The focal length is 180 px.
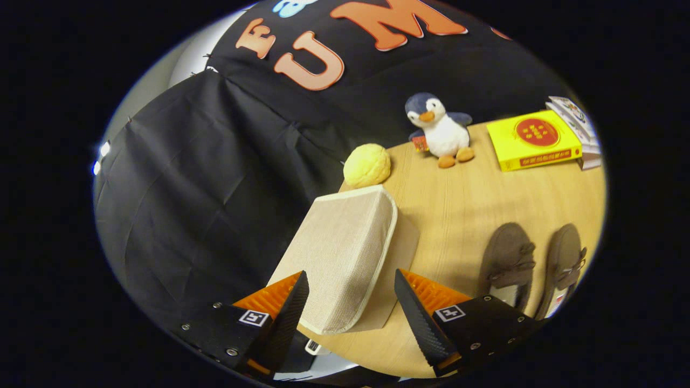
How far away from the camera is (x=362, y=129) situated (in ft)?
2.620

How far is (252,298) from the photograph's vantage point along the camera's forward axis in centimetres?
8.6

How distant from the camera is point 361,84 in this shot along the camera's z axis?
538 millimetres

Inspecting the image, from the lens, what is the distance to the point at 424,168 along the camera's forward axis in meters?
0.470

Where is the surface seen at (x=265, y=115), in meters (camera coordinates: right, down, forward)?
(-0.474, -0.548, 0.805)

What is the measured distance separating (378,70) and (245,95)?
0.779 meters

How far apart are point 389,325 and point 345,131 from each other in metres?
0.926

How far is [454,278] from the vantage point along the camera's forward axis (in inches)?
9.64

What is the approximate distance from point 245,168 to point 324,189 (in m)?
0.474

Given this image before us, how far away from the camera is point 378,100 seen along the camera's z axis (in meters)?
0.586

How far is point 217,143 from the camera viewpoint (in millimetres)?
665

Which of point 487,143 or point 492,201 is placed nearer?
point 492,201

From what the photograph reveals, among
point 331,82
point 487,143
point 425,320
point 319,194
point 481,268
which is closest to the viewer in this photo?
point 425,320

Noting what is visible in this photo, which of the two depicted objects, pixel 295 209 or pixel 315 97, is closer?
pixel 315 97

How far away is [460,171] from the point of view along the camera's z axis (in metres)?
0.376

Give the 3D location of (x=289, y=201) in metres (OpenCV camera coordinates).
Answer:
(-0.323, 0.007, 0.904)

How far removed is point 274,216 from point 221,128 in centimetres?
62.4

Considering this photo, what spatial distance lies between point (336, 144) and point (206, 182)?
0.730 m

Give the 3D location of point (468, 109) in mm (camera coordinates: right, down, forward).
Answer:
(404, -361, 428)

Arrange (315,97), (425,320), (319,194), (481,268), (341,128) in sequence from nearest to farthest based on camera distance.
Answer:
1. (425,320)
2. (481,268)
3. (315,97)
4. (341,128)
5. (319,194)

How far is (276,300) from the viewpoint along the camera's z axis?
0.090 metres

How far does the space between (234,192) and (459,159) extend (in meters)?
0.890
